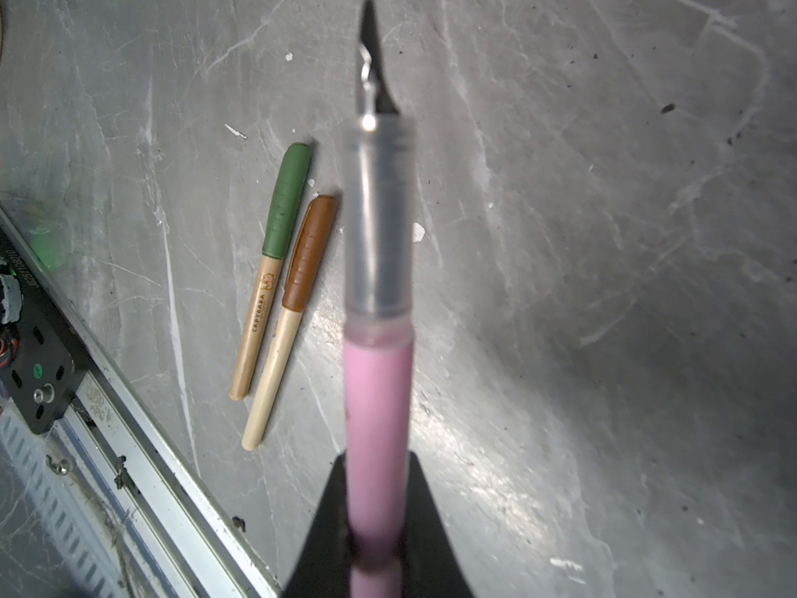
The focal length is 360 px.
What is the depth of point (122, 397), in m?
0.24
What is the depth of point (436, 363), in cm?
17.1
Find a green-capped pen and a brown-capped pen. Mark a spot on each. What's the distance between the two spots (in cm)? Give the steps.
Green-capped pen: pixel (287, 195), depth ≈ 18.9 cm
Brown-capped pen: pixel (319, 217), depth ≈ 18.3 cm
Gap in the image plane ≈ 2.1 cm
Depth gap = 18.9 − 18.3 = 0.6 cm
Distance = √(gap in the image plane² + depth gap²) = √(2.1² + 0.6²) = 2.2 cm
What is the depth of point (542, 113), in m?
0.16
